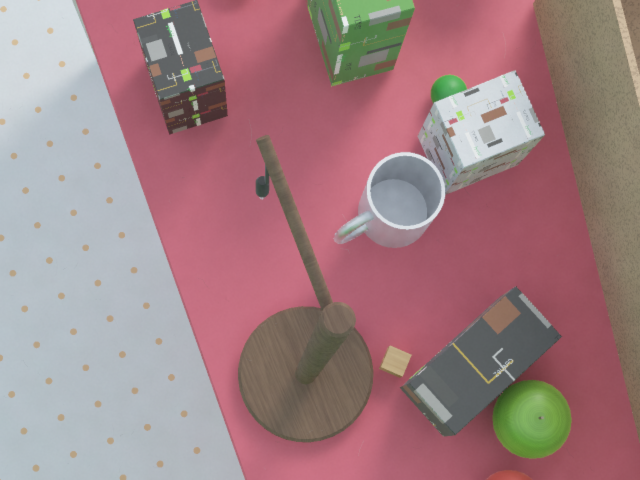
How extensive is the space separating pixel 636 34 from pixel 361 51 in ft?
0.994

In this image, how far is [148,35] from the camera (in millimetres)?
1110

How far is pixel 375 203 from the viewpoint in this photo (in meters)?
1.215

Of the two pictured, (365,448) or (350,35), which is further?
(365,448)

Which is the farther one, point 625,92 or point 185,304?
point 185,304

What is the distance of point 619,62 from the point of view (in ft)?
3.431

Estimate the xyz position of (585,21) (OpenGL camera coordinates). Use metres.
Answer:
(0.236, 0.194, -1.112)

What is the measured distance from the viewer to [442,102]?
3.659 feet

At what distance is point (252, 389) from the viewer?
1.169 m

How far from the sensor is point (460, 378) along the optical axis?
111.9 centimetres

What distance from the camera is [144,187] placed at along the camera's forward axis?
3.972 ft

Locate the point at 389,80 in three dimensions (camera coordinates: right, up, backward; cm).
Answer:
(6.9, 15.8, -124.1)

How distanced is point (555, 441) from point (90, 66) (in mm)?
1070

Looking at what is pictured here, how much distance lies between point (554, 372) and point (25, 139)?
1.008 metres

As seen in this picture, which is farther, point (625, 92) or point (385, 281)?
point (385, 281)

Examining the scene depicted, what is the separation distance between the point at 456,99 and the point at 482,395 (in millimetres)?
265

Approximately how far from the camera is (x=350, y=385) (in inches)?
46.23
